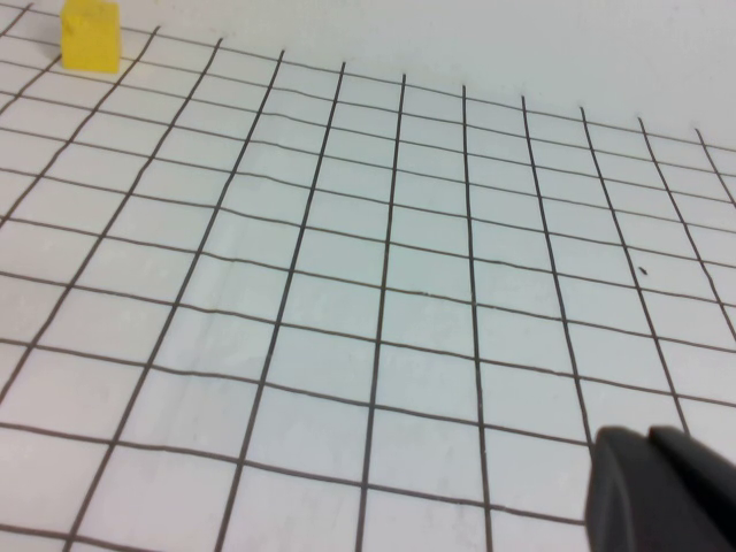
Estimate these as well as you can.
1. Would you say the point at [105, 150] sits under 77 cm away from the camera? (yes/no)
Yes
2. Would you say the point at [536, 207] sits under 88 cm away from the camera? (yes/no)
Yes
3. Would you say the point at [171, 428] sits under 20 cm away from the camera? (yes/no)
No
